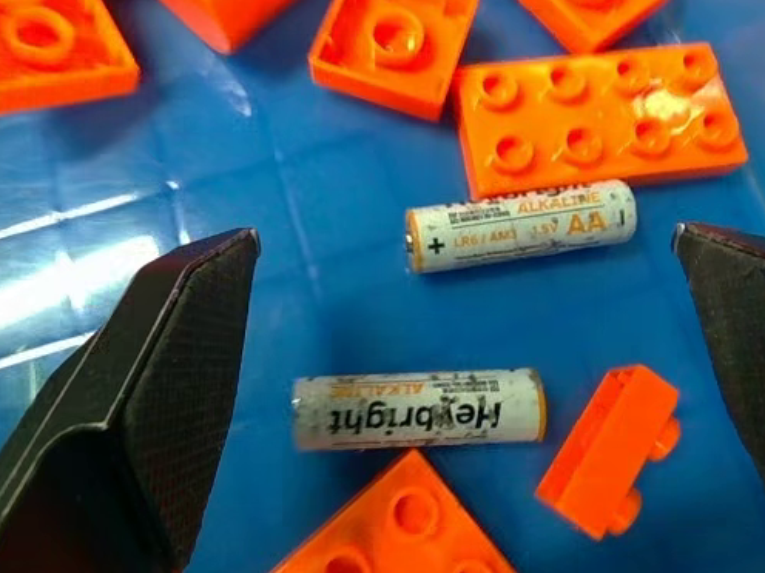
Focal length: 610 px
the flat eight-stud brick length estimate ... 62mm
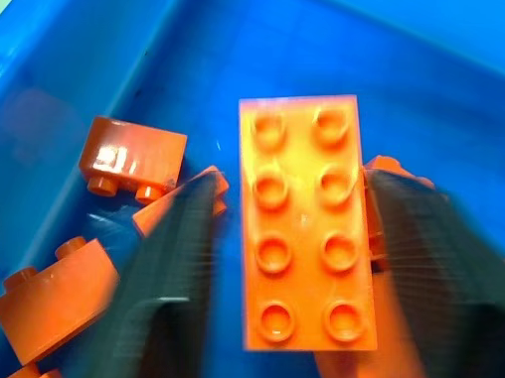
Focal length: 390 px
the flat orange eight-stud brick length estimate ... 62mm
